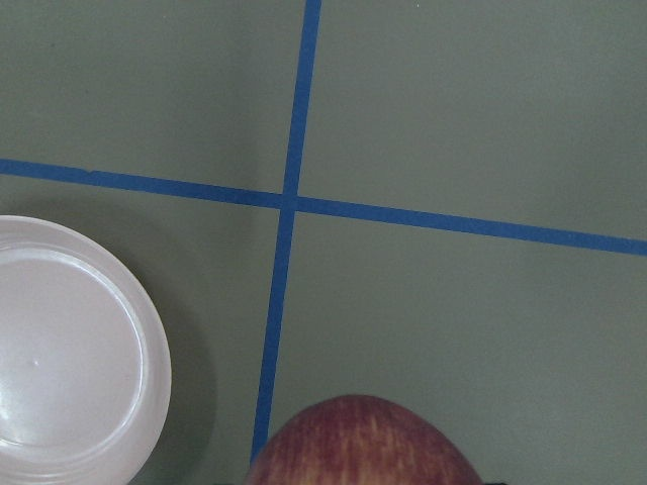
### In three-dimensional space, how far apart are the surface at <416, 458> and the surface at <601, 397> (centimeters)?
Roughly 22.2 cm

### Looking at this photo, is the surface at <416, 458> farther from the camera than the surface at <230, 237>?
No

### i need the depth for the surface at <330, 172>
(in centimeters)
Roughly 31.4 cm

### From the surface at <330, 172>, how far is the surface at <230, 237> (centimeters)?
Roughly 8.0 cm

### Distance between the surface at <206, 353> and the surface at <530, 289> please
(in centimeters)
Roughly 22.6 cm

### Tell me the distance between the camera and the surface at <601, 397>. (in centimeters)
Roughly 32.7 cm

